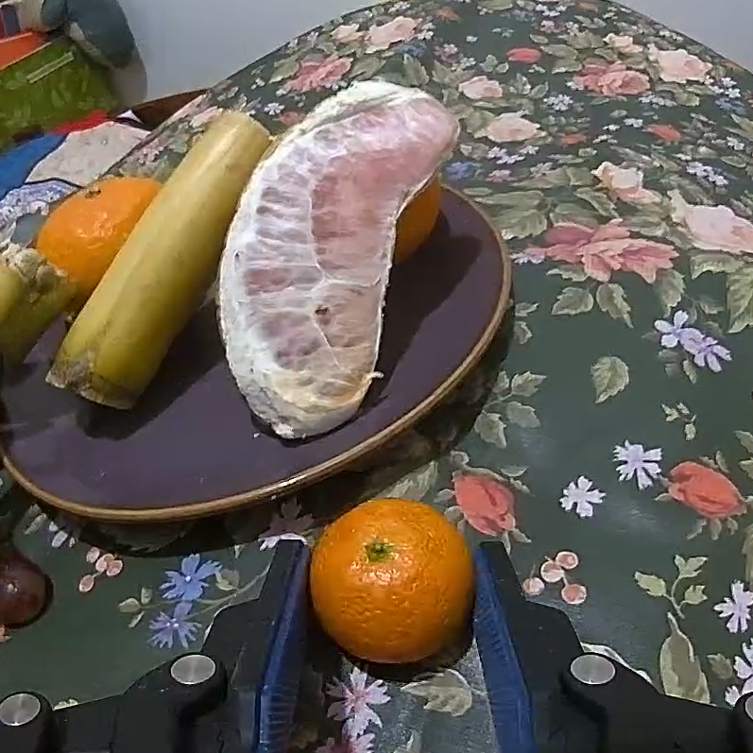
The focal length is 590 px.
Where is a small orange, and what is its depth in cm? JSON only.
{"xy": [394, 582], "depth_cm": 10.3}
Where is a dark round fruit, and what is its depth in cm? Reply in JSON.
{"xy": [16, 587], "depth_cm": 13.5}
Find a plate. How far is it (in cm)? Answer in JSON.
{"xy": [177, 445], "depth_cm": 17.1}
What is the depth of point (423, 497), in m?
0.15
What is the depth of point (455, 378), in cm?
15.0
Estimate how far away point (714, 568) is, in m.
0.12
